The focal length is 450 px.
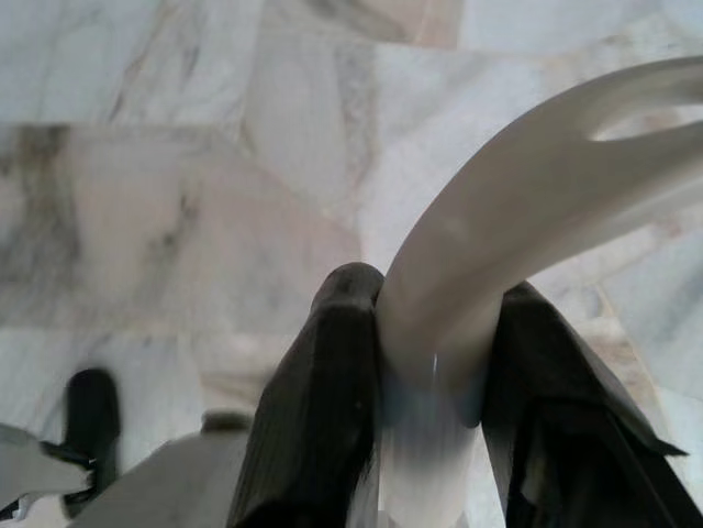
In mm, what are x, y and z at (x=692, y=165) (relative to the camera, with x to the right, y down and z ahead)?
(55, -15, 71)

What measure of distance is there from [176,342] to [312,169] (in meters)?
0.332

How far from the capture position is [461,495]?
9.6 cm

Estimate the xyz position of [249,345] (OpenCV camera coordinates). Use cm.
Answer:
(-15.2, 13.0, 66.3)

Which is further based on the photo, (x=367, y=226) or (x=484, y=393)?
(x=367, y=226)

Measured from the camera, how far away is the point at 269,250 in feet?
2.223

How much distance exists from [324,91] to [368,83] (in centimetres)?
7.2

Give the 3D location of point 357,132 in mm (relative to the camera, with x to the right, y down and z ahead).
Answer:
(9, -199, 702)

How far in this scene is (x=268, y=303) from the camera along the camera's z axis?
26.37 inches

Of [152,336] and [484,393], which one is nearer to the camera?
[484,393]

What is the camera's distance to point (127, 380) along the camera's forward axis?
0.652m

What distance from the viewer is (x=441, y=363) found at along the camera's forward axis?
67 millimetres

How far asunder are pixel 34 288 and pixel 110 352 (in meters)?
0.151

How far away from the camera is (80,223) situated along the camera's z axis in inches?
26.53

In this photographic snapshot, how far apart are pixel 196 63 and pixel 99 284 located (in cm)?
37.7

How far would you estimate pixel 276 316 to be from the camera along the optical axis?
2.193 feet

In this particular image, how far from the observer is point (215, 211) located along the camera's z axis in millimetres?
681

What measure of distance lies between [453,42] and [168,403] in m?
0.716

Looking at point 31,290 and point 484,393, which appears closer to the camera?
point 484,393

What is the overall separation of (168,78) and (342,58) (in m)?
0.279

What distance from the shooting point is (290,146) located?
2.283 feet
